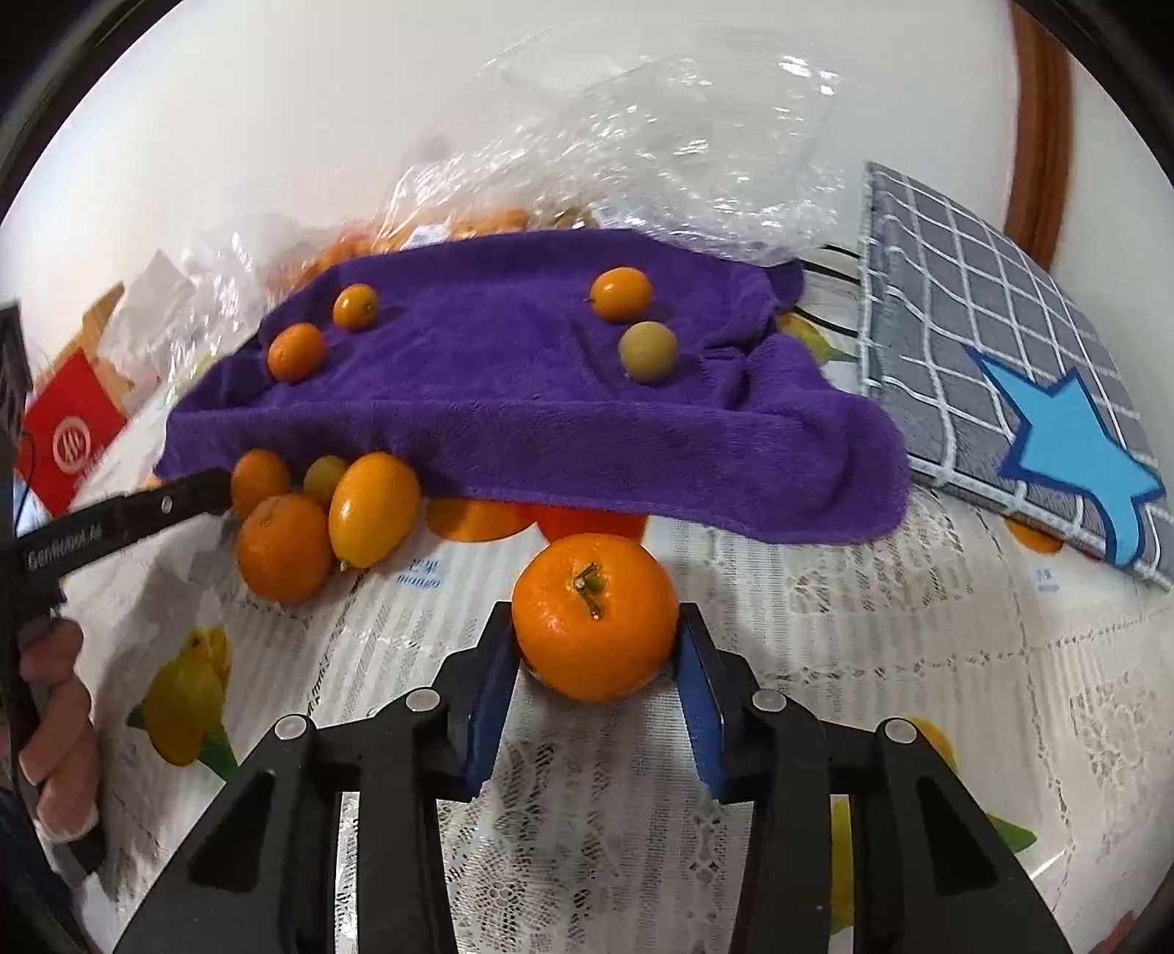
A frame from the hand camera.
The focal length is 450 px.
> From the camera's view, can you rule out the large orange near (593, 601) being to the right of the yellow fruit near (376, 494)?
No
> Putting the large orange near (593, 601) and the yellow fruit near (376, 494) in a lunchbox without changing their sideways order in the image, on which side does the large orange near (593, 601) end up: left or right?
Right
